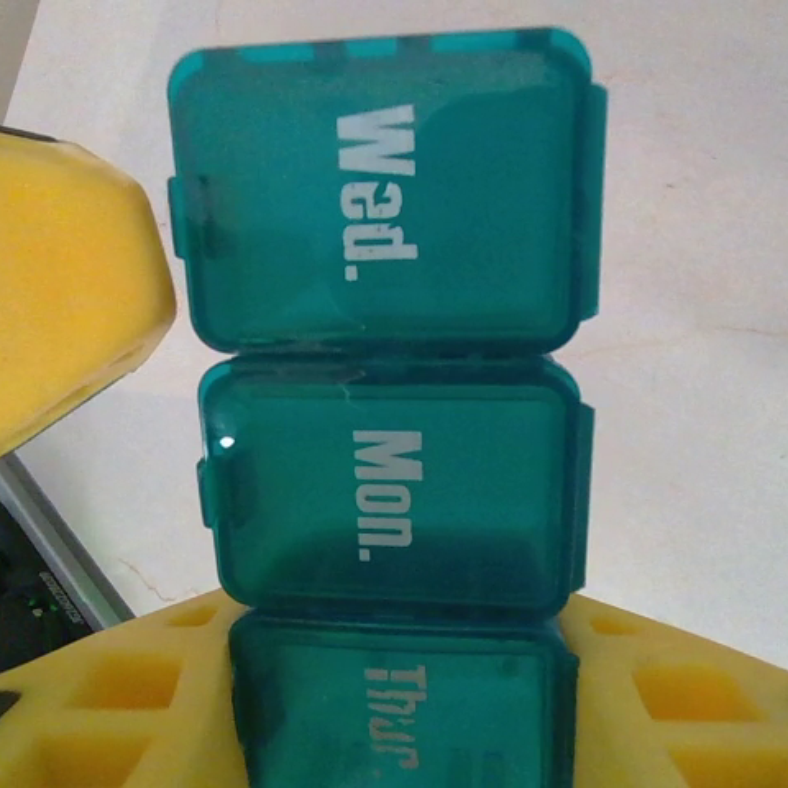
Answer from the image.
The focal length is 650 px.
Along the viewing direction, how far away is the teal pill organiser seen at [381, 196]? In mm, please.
Relative to the camera, the teal pill organiser seen at [381, 196] sits at a depth of 59 millimeters.
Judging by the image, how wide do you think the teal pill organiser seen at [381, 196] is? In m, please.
The width of the teal pill organiser seen at [381, 196] is 0.028 meters.
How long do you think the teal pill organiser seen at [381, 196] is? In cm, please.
Lengthwise, the teal pill organiser seen at [381, 196] comes in at around 4.1 centimeters.
